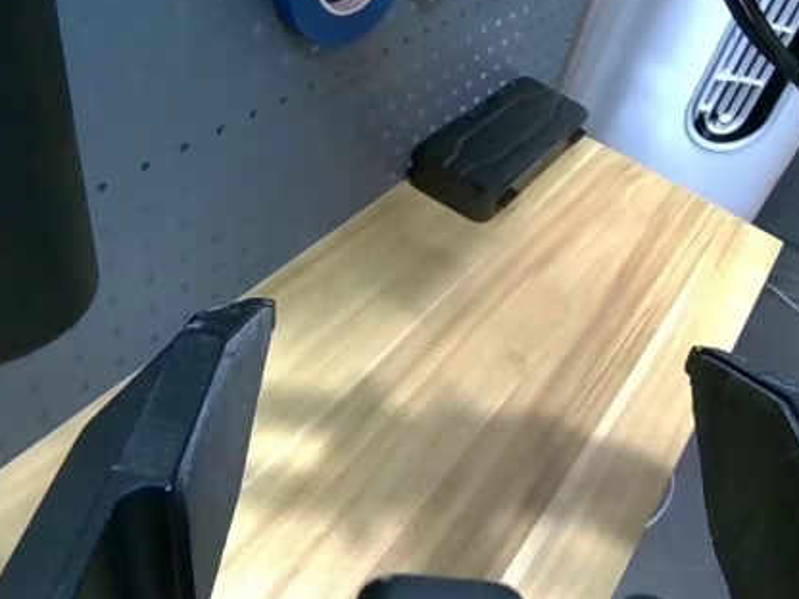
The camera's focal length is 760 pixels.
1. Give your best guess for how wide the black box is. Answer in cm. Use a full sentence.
A grasp on the black box requires a jaw opening of about 8.2 cm.
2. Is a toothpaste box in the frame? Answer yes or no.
No.
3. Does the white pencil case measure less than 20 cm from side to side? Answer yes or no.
No white pencil case in view, so I can't say.
